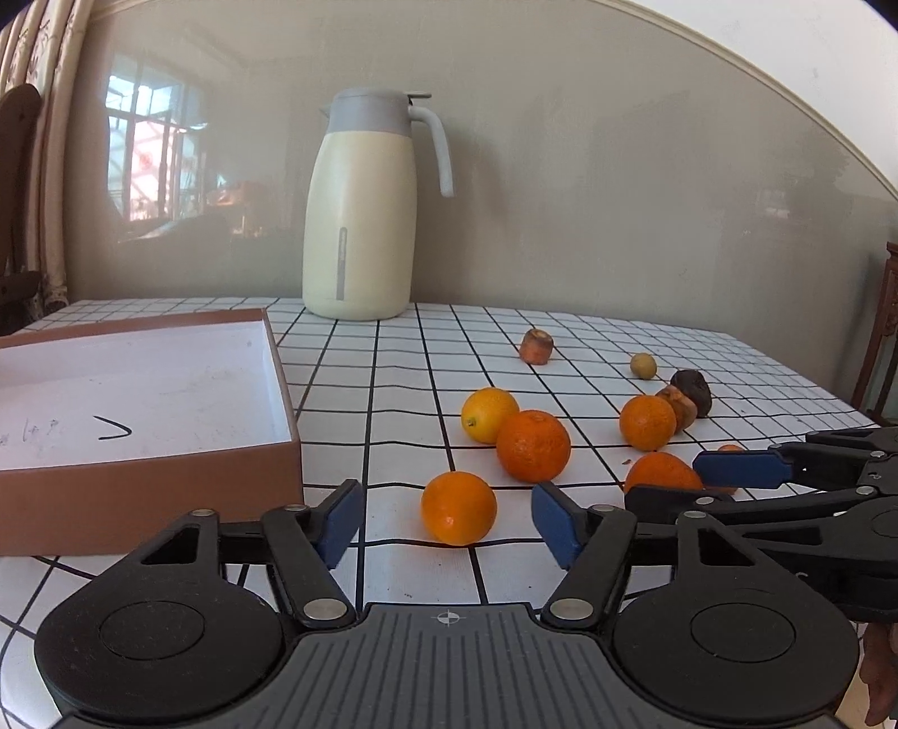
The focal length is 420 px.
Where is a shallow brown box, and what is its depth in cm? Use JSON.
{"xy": [132, 424], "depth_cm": 21.1}
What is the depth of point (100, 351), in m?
0.252
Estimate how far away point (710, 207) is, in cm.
58.4
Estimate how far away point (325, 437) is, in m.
0.240
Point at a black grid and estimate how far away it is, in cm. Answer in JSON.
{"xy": [379, 393], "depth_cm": 30.0}
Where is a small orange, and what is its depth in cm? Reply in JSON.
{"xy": [456, 502], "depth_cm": 16.3}
